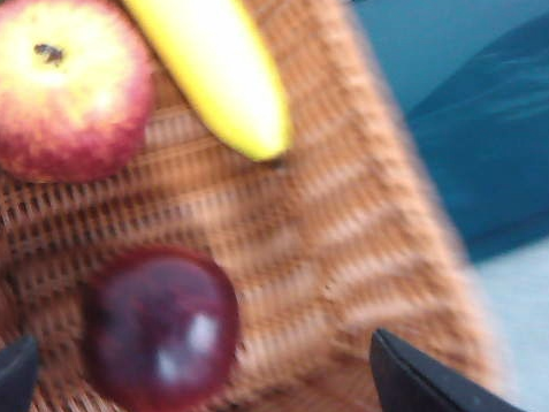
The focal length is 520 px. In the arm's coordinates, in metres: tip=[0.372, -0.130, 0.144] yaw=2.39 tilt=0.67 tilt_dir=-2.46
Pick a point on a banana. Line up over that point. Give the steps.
Banana: at (192, 43)
Going straight down, the gripper lands at: (194, 358)
Offset right in the image ≈ -0.001 m
Offset up in the image ≈ 0.126 m
Image right, in the arm's axes = (cos(yaw), sin(yaw)) = (cos(2.39), sin(2.39)) = (-0.731, 0.683)
Image up, in the arm's axes = (-sin(yaw), cos(yaw)) = (-0.683, -0.731)
Move = offset right * image right + offset up * image up = -0.001 * (-0.731, 0.683) + 0.126 * (-0.683, -0.731) = (-0.085, -0.093) m
Goal = tip + move = (0.372, -0.130) + (-0.085, -0.093) = (0.287, -0.223) m
Distance to move = sqrt((-0.085)^2 + (-0.093)^2) = 0.126 m
Lined up before the move (within 0.02 m)? 0.126 >= 0.02, so no
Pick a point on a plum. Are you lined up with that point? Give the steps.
Plum: at (161, 330)
Going straight down, the gripper lands at: (194, 358)
Offset right in the image ≈ -0.011 m
Offset up in the image ≈ 0.009 m
Image right, in the arm's axes = (cos(yaw), sin(yaw)) = (cos(2.39), sin(2.39)) = (-0.731, 0.683)
Image up, in the arm's axes = (-sin(yaw), cos(yaw)) = (-0.683, -0.731)
Move = offset right * image right + offset up * image up = -0.011 * (-0.731, 0.683) + 0.009 * (-0.683, -0.731) = (0.002, -0.014) m
Goal = tip + move = (0.372, -0.130) + (0.002, -0.014) = (0.374, -0.144) m
Distance to move = sqrt(0.002^2 + (-0.014)^2) = 0.014 m
Lined up (within 0.02 m)? 0.014 < 0.02, so yes
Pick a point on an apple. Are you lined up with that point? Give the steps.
Apple: at (54, 83)
Going straight down, the gripper lands at: (194, 358)
Offset right in the image ≈ -0.049 m
Offset up in the image ≈ 0.087 m
Image right, in the arm's axes = (cos(yaw), sin(yaw)) = (cos(2.39), sin(2.39)) = (-0.731, 0.683)
Image up, in the arm's axes = (-sin(yaw), cos(yaw)) = (-0.683, -0.731)
Move = offset right * image right + offset up * image up = -0.049 * (-0.731, 0.683) + 0.087 * (-0.683, -0.731) = (-0.024, -0.097) m
Goal = tip + move = (0.372, -0.130) + (-0.024, -0.097) = (0.348, -0.227) m
Distance to move = sqrt((-0.024)^2 + (-0.097)^2) = 0.100 m
Lined up (within 0.02 m)? 0.100 >= 0.02, so no
